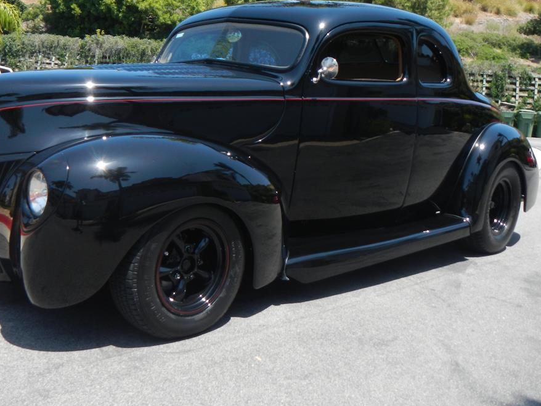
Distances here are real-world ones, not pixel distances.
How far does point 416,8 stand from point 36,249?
25.7 metres

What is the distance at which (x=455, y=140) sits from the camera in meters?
5.40

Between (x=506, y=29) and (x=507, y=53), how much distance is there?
4.48m

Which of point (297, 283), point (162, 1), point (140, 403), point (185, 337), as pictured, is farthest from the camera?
point (162, 1)

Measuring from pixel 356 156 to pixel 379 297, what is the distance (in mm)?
907

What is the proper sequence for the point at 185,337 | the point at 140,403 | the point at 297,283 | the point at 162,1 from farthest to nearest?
the point at 162,1 > the point at 297,283 > the point at 185,337 > the point at 140,403

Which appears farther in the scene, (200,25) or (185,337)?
(200,25)

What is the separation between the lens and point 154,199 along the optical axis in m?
3.41

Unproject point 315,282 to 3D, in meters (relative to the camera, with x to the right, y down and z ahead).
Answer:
(0.30, 0.53, 4.89)

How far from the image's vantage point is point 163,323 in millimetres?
3614

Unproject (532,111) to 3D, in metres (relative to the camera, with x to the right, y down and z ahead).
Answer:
(9.03, -3.15, 25.42)

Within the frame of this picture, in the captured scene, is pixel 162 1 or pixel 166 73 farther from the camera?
pixel 162 1

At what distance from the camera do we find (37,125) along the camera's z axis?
3.54m

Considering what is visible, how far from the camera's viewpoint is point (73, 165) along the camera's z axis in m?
3.28

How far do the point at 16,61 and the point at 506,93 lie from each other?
67.8 feet

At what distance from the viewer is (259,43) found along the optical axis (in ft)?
15.3

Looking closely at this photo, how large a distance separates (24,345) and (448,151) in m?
3.26

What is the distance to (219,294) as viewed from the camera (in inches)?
152

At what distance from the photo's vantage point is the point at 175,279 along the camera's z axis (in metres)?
3.72

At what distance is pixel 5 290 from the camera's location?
429 cm

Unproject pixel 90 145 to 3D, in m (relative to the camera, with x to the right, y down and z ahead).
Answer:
(-0.85, -0.27, 3.39)

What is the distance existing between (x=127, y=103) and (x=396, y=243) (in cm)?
208

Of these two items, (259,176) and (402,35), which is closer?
(259,176)
